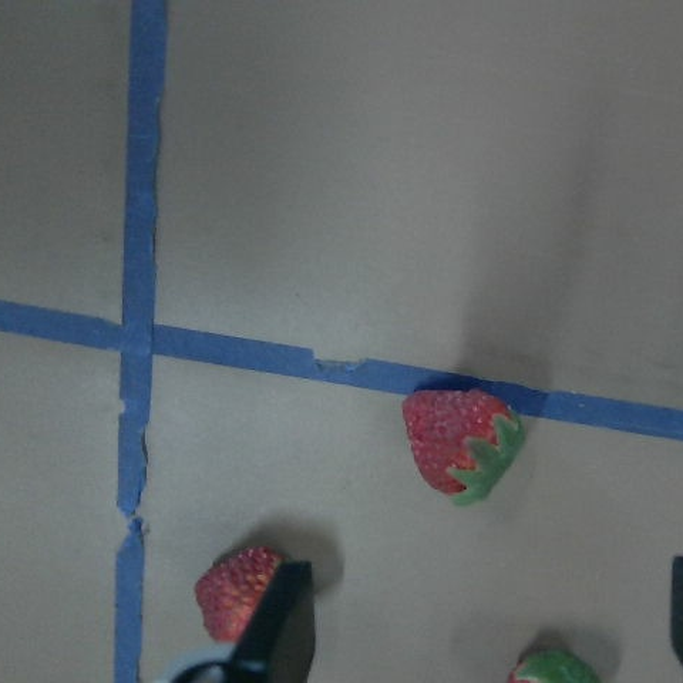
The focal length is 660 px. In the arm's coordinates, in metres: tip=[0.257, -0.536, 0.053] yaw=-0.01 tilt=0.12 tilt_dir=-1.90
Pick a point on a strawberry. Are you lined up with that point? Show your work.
Strawberry: at (467, 434)
Spot straight below the gripper: (485, 489)
Error right in the image ≈ -0.005 m
Error up in the image ≈ 0.029 m
Image right, in the arm's axes = (cos(yaw), sin(yaw)) = (cos(-0.01), sin(-0.01)) = (1.000, -0.010)
Image up, in the arm's axes = (-sin(yaw), cos(yaw)) = (0.010, 1.000)
Move = error right × image right + error up × image up = -0.005 × (1.000, -0.010) + 0.029 × (0.010, 1.000) = (-0.005, 0.029) m
New position = tip + move = (0.257, -0.536) + (-0.005, 0.029) = (0.252, -0.507) m
Distance to move = √((-0.005)² + 0.029²) = 0.029 m
Lined up (within 0.02 m)? 0.029 ≥ 0.02, so no
